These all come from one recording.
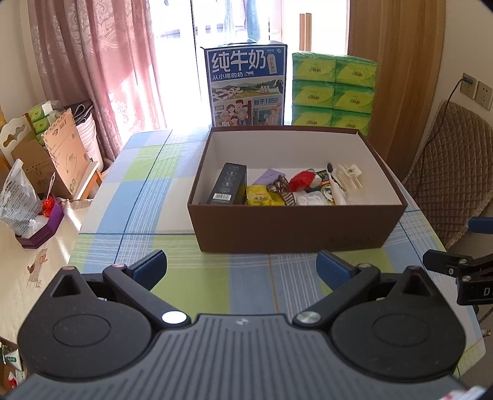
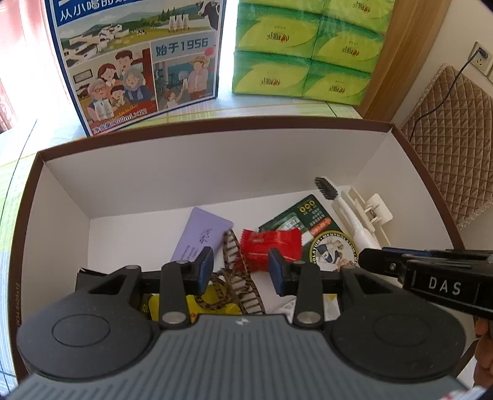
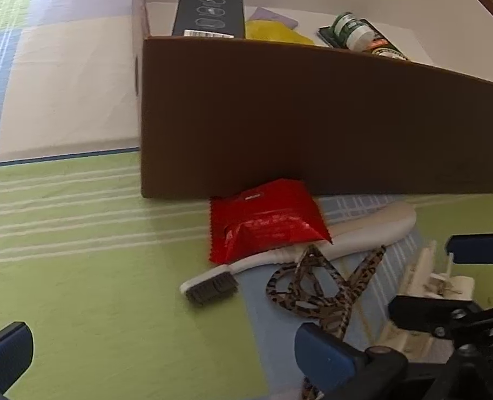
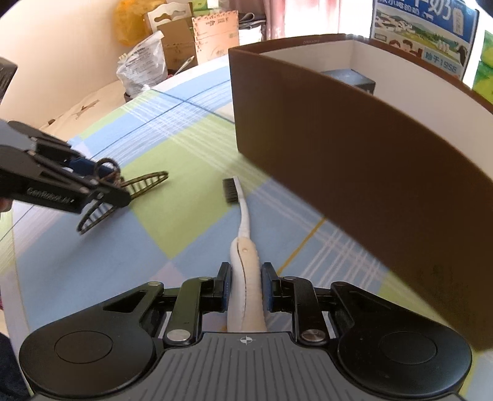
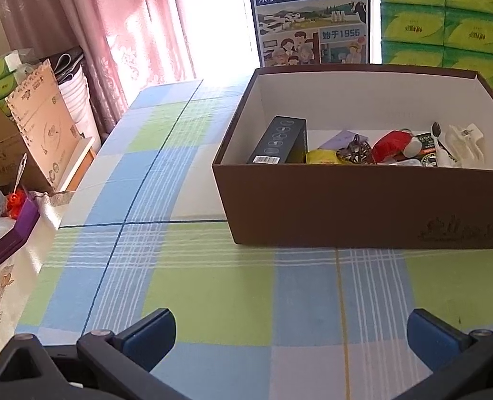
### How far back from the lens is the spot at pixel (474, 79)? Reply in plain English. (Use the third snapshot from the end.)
19.5 centimeters, roughly.

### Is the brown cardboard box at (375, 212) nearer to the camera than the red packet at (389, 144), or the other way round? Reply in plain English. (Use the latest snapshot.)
The brown cardboard box.

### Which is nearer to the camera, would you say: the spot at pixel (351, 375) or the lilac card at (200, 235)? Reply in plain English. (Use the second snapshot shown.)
I'd say the spot at pixel (351, 375).

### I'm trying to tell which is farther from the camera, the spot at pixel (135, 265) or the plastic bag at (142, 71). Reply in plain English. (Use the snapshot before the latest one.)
That's the plastic bag at (142, 71).

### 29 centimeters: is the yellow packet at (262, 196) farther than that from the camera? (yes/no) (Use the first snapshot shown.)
yes

